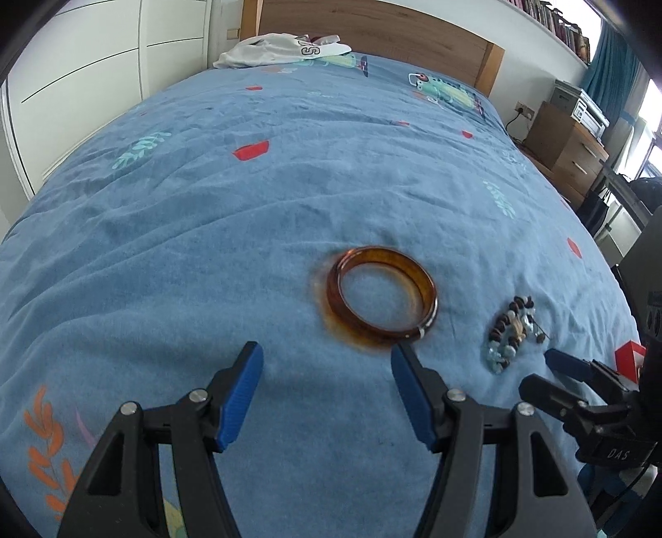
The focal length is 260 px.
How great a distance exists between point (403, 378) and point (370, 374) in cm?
3.7

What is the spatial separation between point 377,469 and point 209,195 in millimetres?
227

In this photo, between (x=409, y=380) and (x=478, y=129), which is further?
(x=478, y=129)

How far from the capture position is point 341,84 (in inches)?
23.01

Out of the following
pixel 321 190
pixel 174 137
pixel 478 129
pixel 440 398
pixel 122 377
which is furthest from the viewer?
pixel 478 129

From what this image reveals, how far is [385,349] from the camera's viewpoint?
0.143m

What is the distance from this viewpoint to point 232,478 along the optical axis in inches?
3.56

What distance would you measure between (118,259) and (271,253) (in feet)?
0.400

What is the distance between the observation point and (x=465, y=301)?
171 mm

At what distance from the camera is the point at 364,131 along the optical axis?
13.03 inches

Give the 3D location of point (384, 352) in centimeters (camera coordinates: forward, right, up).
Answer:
(14.2, 3.4, -4.3)

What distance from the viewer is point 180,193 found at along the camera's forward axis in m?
0.184

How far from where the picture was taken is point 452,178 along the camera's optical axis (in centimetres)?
29.4

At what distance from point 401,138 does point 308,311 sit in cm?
33.9

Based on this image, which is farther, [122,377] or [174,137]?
[174,137]

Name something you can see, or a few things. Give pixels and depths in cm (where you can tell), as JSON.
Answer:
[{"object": "bangle", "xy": [381, 296]}, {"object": "garment", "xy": [281, 49]}, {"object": "bed", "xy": [206, 248], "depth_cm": 16.1}, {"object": "headboard", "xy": [372, 25]}, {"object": "red box", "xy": [631, 358]}]

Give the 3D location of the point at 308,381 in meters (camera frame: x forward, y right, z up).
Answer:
(0.125, -0.010, -0.053)

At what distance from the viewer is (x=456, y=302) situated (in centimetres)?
17.0
